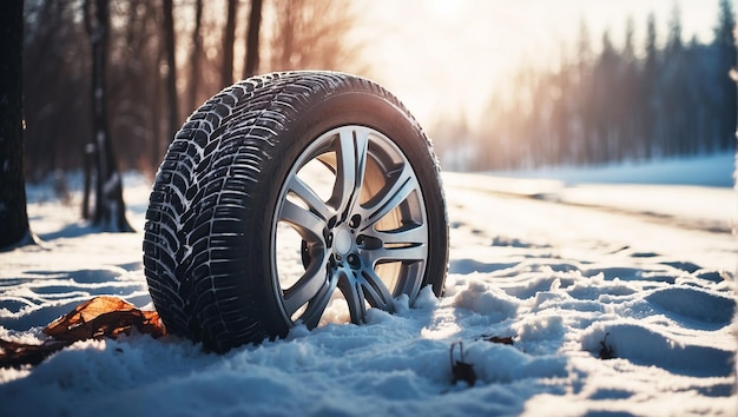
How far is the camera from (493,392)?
1.74 meters

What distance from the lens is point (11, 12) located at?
5449mm

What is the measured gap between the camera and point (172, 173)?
7.55 ft

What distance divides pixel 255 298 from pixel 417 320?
85cm

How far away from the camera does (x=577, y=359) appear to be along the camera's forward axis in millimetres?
2023

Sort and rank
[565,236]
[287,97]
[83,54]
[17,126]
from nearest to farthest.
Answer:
[287,97] → [17,126] → [565,236] → [83,54]

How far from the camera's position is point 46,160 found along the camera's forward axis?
31.0 m

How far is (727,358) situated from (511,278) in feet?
6.16

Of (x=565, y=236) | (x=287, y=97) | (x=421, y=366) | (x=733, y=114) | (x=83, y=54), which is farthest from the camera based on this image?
(x=733, y=114)

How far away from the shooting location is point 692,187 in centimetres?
2612

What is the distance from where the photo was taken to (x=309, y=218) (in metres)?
2.43

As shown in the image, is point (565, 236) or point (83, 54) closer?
point (565, 236)

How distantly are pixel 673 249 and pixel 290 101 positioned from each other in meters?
4.75

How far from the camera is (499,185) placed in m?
28.2

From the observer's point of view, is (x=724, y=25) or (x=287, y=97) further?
(x=724, y=25)

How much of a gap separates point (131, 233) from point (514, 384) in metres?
7.30

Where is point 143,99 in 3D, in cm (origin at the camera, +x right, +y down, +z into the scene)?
(-1499, -724, 3712)

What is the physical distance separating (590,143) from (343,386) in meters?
81.0

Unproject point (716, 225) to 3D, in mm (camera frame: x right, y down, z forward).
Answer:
(5409, 266, 8711)

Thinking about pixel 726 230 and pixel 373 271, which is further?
pixel 726 230

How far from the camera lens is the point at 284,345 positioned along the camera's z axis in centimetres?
206

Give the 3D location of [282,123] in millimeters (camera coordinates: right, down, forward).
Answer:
(-358, -353, 2309)

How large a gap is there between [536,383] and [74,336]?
1.86 meters
